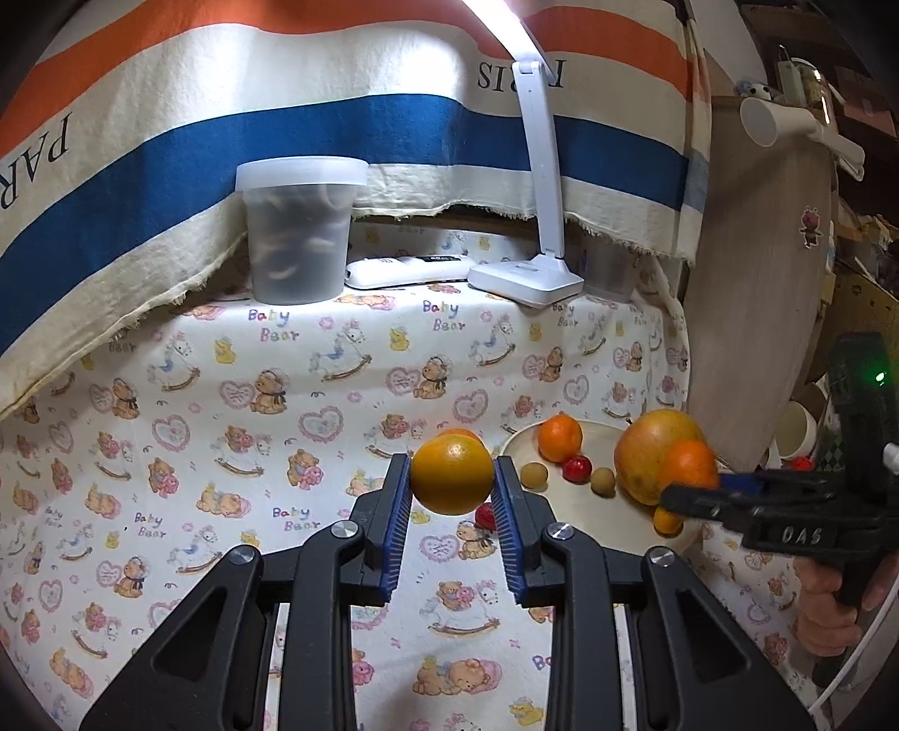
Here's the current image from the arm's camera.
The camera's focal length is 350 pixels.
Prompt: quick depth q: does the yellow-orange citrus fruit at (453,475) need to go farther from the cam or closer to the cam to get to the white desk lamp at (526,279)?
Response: farther

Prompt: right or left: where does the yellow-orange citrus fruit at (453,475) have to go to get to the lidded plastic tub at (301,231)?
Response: left

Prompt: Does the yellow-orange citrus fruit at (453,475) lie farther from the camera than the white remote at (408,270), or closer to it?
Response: closer

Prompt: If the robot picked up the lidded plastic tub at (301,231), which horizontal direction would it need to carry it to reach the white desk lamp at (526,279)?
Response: right

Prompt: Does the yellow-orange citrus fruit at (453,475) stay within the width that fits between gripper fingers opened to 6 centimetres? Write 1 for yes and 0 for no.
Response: 1

